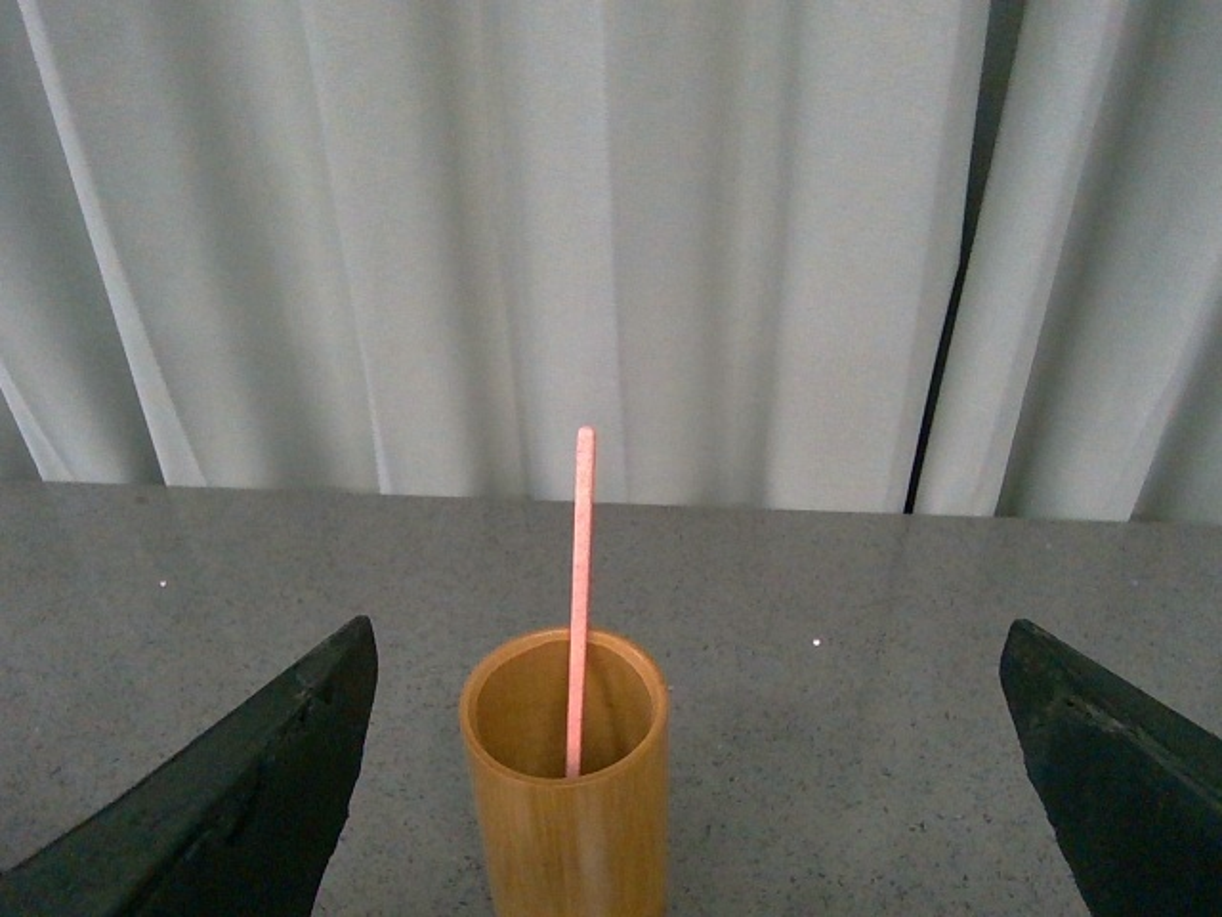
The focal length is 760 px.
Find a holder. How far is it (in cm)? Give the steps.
Position in the image: (568, 803)
Edge pixels: (470, 772), (667, 772)
Size in pixels = 667 - 470 = 197 px
Real size ≈ 7.4 cm
Distance from the camera = focal length · real size / size in pixels = 760 · 7.4 / 197 = 28.5 cm
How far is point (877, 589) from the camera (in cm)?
55.2
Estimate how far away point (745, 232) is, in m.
0.56
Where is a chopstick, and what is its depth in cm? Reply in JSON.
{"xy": [579, 593], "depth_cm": 31.4}
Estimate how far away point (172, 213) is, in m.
0.56
